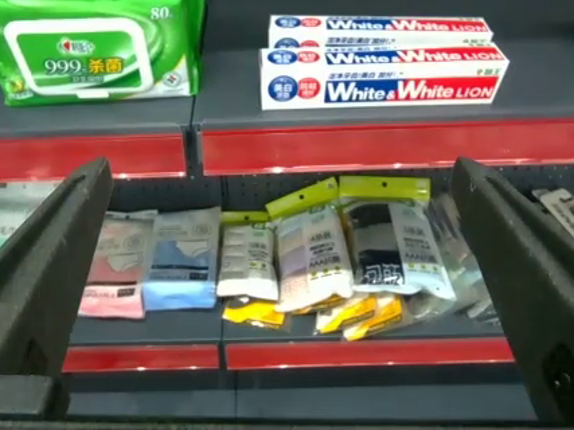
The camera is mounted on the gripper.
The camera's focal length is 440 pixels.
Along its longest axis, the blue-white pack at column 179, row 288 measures 18.3 cm.
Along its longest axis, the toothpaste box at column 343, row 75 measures 22.4 cm.
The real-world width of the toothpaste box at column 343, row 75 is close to 5.1 cm.
